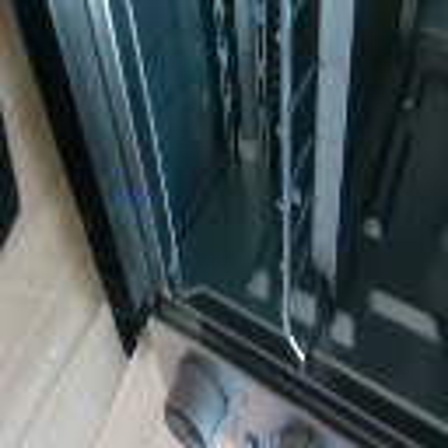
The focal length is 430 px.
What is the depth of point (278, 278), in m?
0.235
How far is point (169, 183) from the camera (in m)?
0.236
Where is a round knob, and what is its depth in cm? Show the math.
Pixel: (194, 407)
Opposite edges: (168, 395), (223, 417)
Apparent size = √((223 - 168)² + (417 - 395)²) = 59 px
Physical size ≈ 3.2 cm
Distance = focal length · physical size / apparent size = 430 · 3.2 / 59 = 23.3 cm
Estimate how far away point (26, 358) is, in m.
0.193
